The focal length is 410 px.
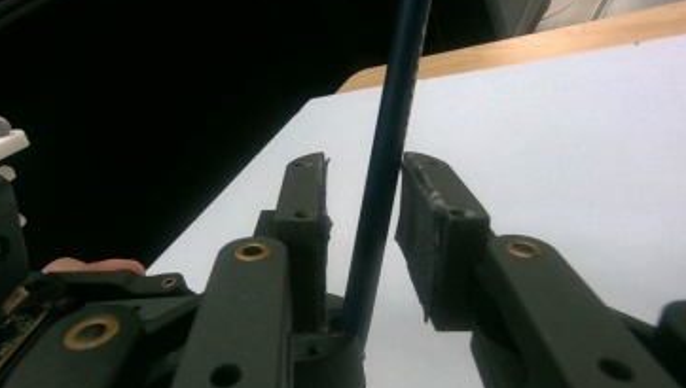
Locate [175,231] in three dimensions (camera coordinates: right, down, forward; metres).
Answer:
(-0.471, 0.107, 1.145)

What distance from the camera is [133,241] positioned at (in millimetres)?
1070

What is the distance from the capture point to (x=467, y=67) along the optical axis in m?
0.484

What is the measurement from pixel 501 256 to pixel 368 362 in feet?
0.614

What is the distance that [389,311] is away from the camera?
25.9cm

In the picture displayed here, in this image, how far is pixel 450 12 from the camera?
134.4cm

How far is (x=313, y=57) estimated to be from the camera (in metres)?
1.442

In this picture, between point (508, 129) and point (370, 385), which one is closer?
point (370, 385)

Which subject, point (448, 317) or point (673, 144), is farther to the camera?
point (673, 144)

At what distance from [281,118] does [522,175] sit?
1.169 meters

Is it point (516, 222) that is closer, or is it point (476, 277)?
point (476, 277)

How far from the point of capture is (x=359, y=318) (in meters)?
0.106

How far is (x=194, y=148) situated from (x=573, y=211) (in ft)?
3.580

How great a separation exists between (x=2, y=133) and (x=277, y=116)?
1280 mm

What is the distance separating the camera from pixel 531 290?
0.065 m

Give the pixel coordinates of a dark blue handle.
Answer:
(398,97)

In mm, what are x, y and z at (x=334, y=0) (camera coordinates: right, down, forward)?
(-28, -636, 1361)

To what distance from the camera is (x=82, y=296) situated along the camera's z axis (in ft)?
0.459
